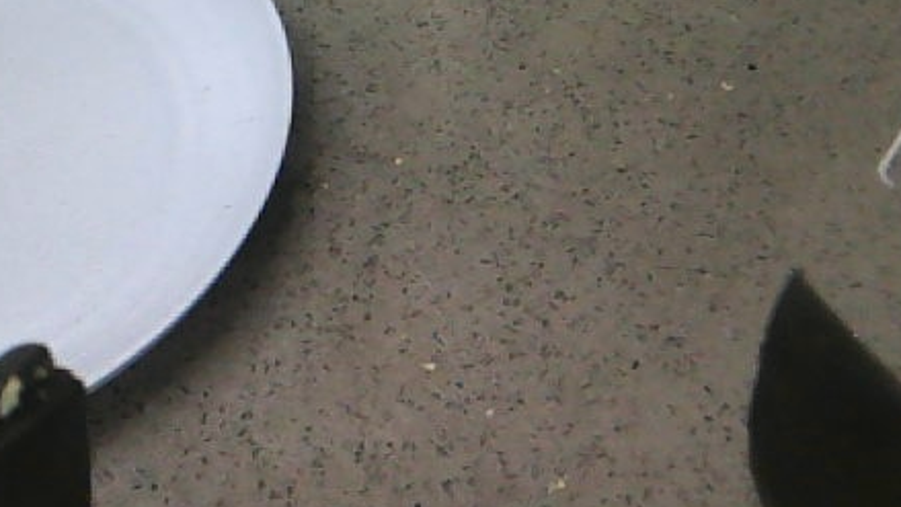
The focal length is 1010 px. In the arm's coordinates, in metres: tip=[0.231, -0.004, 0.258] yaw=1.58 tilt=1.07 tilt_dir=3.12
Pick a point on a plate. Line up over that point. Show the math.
Plate: pixel (17, 79)
Where the gripper would land: below the picture
Error right in the picture ≈ -0.121 m
Error up in the picture ≈ 0.181 m
Picture right, in the arm's axes = (cos(yaw), sin(yaw)) = (cos(1.58), sin(1.58)) = (-0.009, 1.000)
Picture up, in the arm's axes = (-sin(yaw), cos(yaw)) = (-1.000, -0.009)
Move = error right × picture right + error up × picture up = -0.121 × (-0.009, 1.000) + 0.181 × (-1.000, -0.009) = (-0.180, -0.123) m
Goal = tip + move = (0.231, -0.004) + (-0.180, -0.123) = (0.051, -0.127) m
Distance to move = √((-0.180)² + (-0.123)²) = 0.218 m
Lined up before the move (within 0.02 m)? 0.218 ≥ 0.02, so no
